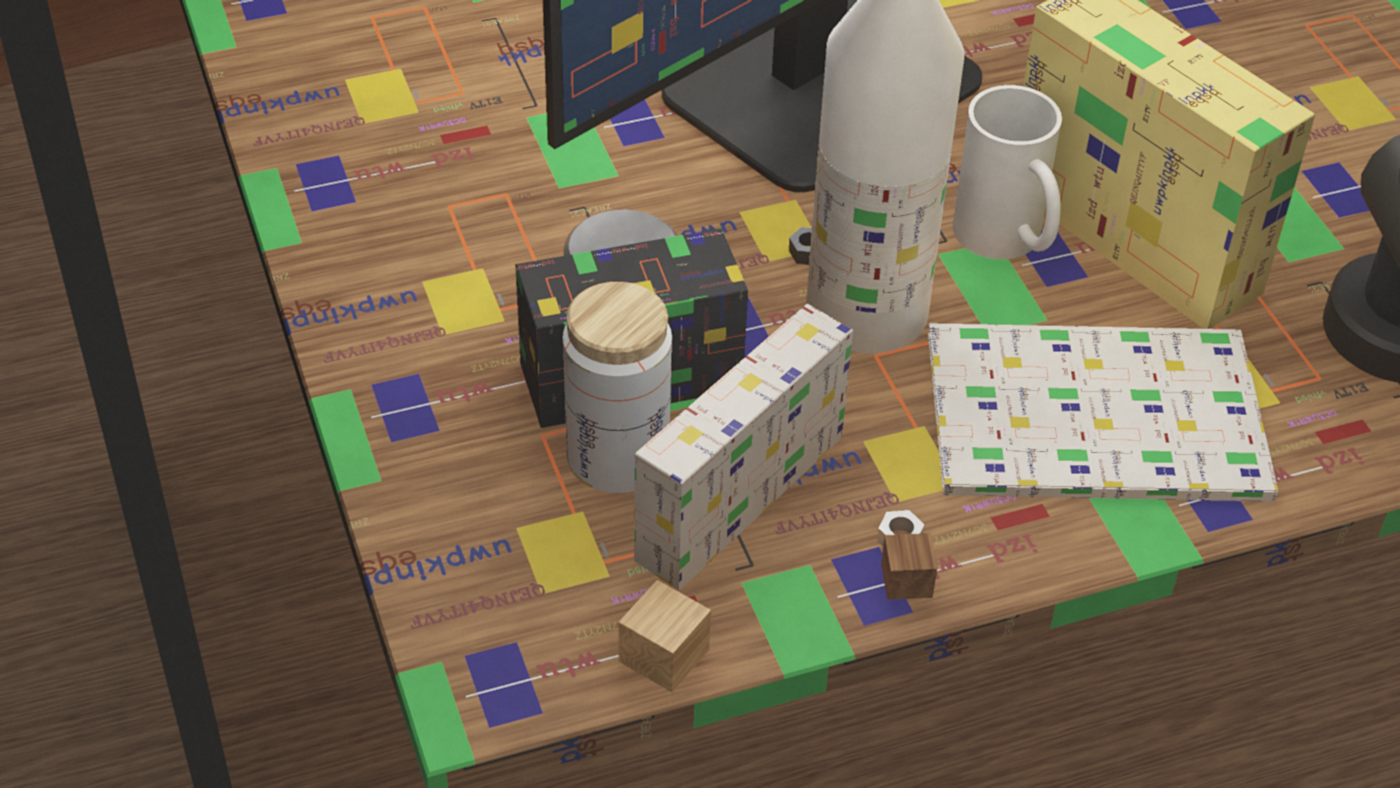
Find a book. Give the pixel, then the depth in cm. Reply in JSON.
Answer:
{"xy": [1098, 413], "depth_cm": 149.9}

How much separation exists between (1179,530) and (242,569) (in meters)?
1.319

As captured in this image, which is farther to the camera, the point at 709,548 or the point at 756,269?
the point at 756,269

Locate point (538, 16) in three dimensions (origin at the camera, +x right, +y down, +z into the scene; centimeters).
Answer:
(-13.3, -31.0, 180.6)

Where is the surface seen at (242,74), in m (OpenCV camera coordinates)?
(-0.363, -0.254, 1.745)

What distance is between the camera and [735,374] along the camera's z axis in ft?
4.543

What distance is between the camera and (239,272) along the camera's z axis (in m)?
2.794

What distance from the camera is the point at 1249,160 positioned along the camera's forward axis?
145.6cm

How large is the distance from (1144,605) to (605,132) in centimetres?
104.1

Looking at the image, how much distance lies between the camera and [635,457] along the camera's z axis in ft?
4.394

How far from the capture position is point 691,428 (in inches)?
53.23

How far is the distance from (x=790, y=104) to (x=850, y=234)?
276mm

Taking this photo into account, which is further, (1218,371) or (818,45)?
(818,45)

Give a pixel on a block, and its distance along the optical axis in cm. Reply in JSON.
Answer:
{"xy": [664, 635], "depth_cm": 132.3}

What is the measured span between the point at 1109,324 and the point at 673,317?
0.334m

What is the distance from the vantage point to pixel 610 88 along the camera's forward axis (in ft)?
5.085

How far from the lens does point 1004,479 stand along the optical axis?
4.774 ft

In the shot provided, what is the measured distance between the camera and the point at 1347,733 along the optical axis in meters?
2.346

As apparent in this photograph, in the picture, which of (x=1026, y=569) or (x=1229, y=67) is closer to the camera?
(x=1026, y=569)
